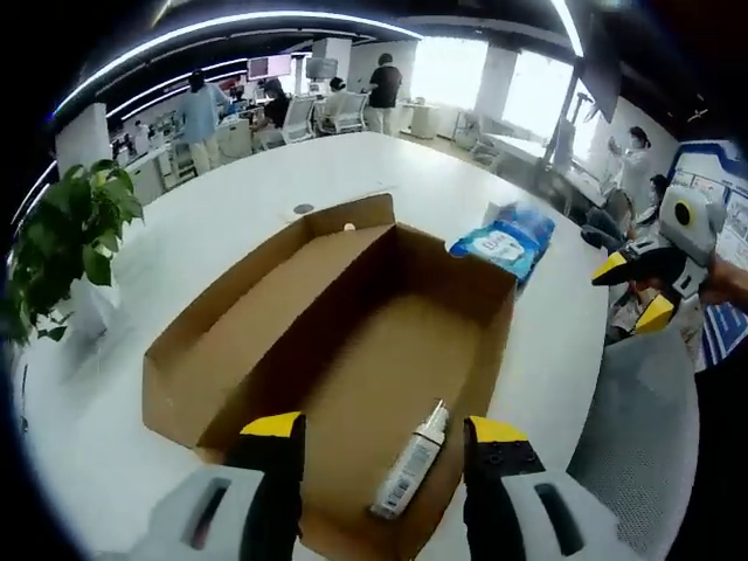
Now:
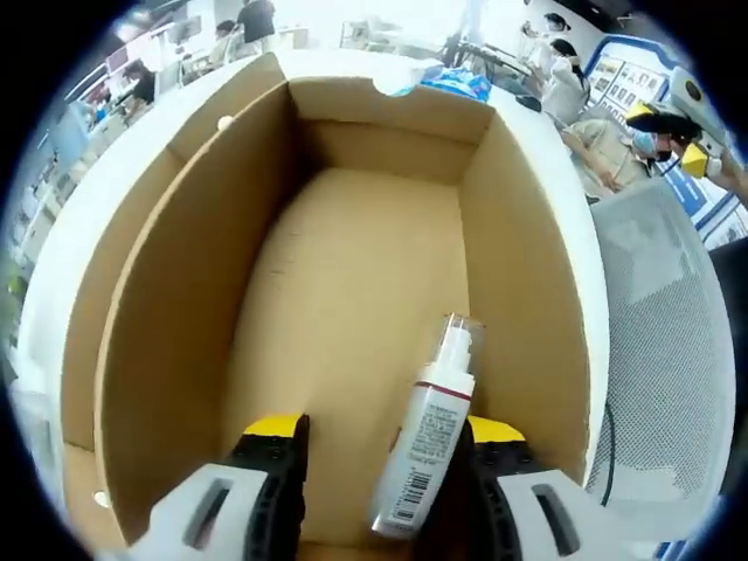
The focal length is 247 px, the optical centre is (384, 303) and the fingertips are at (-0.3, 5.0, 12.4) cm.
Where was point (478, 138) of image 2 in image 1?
[503, 296]
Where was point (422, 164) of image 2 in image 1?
[465, 304]
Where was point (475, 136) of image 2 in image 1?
[502, 293]
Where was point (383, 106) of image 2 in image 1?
[447, 261]
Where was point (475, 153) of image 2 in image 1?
[500, 305]
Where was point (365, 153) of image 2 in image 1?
[432, 286]
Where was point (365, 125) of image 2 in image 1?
[435, 267]
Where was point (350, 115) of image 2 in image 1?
[427, 259]
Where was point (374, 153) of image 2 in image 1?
[438, 288]
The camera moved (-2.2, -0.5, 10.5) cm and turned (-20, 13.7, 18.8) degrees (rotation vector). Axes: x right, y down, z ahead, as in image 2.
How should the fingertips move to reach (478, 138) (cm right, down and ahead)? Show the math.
Match in image 1: (503, 296)
Lens distortion: too large to triangulate
Depth ≈ 14.8 cm
Right of the camera ≈ 7.2 cm
Down from the camera ≈ -12.7 cm
From the fingertips = (right, down, depth) - fingertips = (7.2, -12.7, 14.8) - (-0.3, 5.0, 12.4) = (7.5, -17.7, 2.4) cm
Between the fingers? no
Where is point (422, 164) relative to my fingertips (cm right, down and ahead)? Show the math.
Match in image 1: (465, 304)
Lens distortion: too large to triangulate
Depth ≈ 18.3 cm
Right of the camera ≈ 3.2 cm
Down from the camera ≈ -11.8 cm
From the fingertips = (right, down, depth) - fingertips = (3.2, -11.8, 18.3) - (-0.3, 5.0, 12.4) = (3.5, -16.8, 5.9) cm
Between the fingers? no
